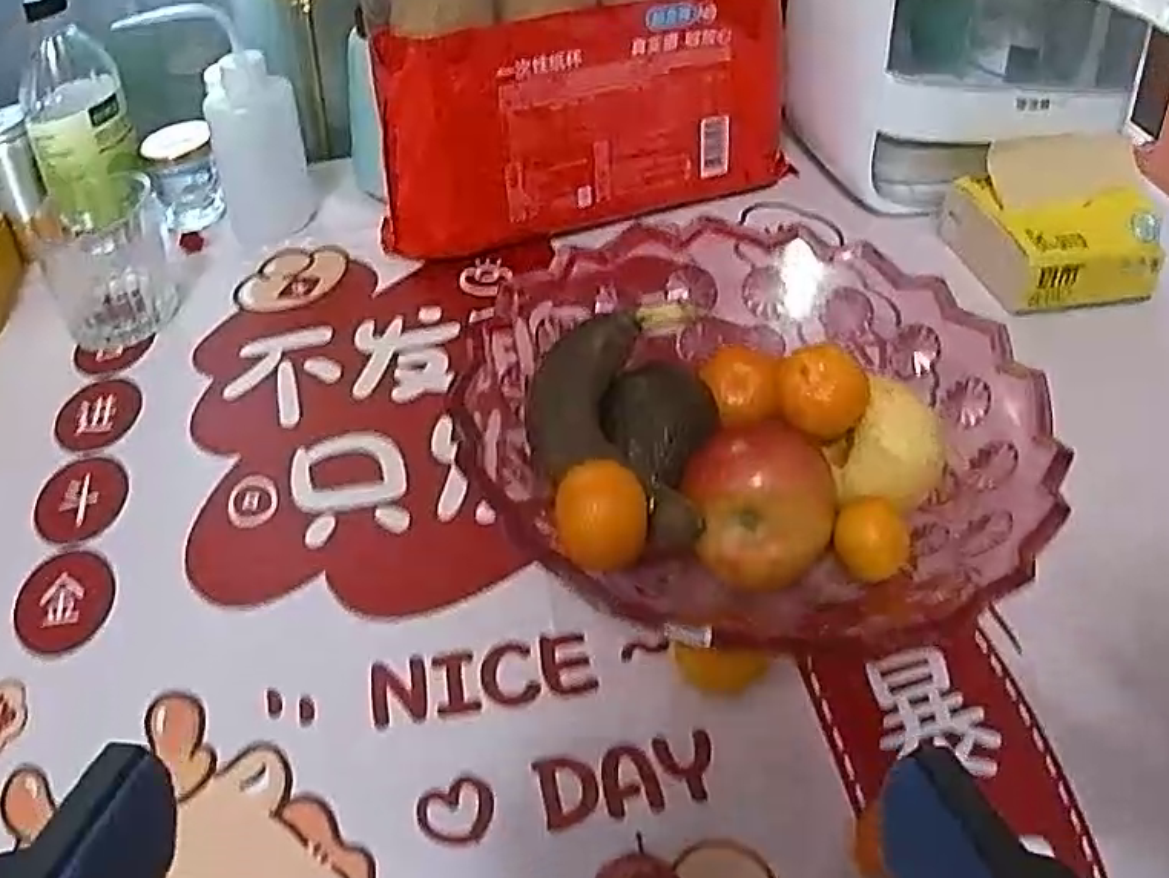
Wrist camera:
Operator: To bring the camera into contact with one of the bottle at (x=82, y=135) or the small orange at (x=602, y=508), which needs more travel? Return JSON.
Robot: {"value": "the bottle"}
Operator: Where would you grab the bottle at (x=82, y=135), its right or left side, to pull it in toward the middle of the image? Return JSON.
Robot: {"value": "right"}
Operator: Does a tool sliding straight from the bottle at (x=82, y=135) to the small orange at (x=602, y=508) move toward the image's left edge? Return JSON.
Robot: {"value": "no"}
